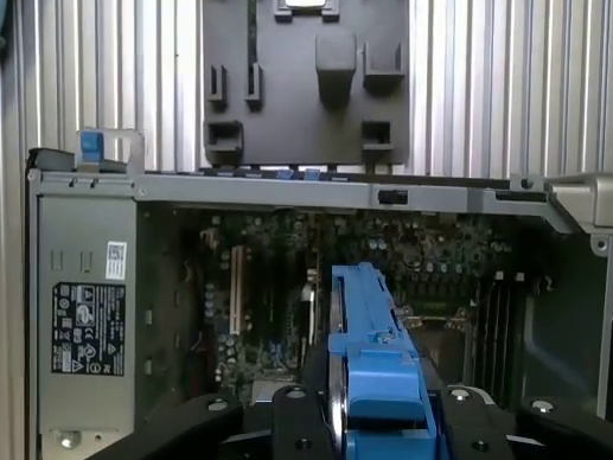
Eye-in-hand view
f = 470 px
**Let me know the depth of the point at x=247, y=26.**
18.4 in

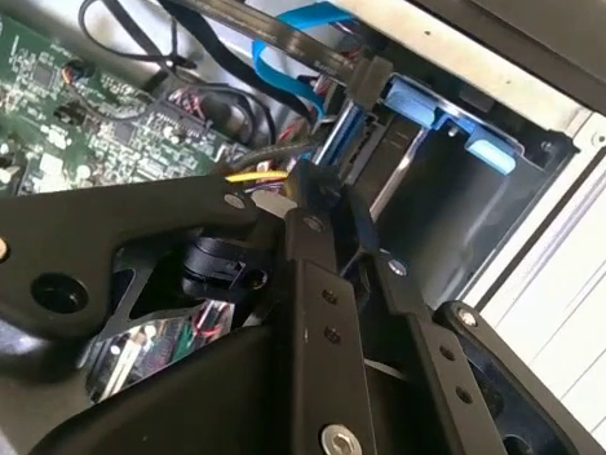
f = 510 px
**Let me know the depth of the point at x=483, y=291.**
7.1 in

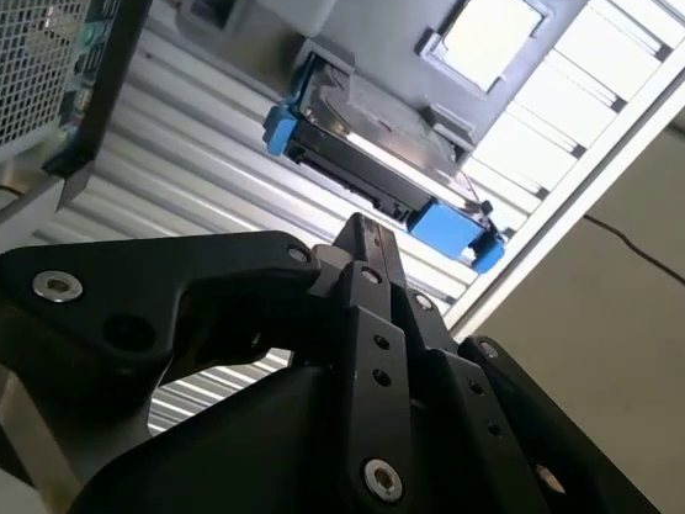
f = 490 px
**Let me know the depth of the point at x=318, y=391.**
3.3 in

